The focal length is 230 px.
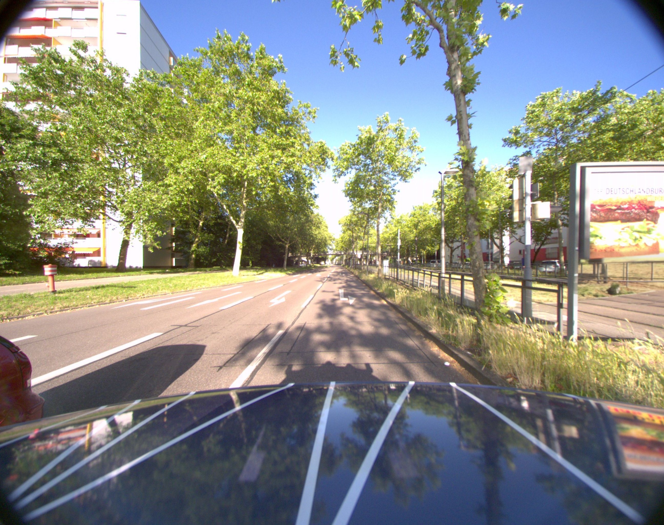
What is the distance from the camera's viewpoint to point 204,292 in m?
14.4

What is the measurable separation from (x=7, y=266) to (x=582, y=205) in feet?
81.2

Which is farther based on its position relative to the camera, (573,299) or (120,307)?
(120,307)

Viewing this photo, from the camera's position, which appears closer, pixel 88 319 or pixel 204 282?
pixel 88 319

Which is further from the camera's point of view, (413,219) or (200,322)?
(413,219)

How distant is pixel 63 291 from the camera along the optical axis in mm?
11052

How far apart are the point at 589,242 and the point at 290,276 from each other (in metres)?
26.5

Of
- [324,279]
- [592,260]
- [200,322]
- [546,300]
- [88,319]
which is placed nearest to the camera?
[592,260]

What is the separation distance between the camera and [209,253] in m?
35.9

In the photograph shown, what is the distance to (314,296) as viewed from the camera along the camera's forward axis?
11.9 m

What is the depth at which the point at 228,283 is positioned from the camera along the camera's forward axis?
1808cm

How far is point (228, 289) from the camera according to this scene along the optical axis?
16.2 meters

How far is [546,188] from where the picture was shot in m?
20.3

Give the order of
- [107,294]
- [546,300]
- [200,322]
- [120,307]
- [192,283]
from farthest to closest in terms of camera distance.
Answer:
[192,283] > [107,294] > [120,307] > [200,322] > [546,300]

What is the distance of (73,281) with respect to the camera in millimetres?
14895

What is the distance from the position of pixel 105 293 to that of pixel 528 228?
1672 centimetres

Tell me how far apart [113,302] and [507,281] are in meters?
22.3

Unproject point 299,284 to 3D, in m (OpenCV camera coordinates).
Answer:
(-2.67, 1.55, 18.41)

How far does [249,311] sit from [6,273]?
1601 centimetres

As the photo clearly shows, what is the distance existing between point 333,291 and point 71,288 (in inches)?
541

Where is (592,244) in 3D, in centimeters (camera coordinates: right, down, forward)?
(348, -28, 314)

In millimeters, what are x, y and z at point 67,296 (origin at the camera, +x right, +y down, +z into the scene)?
(-11537, 1371, 10108)

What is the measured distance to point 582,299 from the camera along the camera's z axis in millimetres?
3192
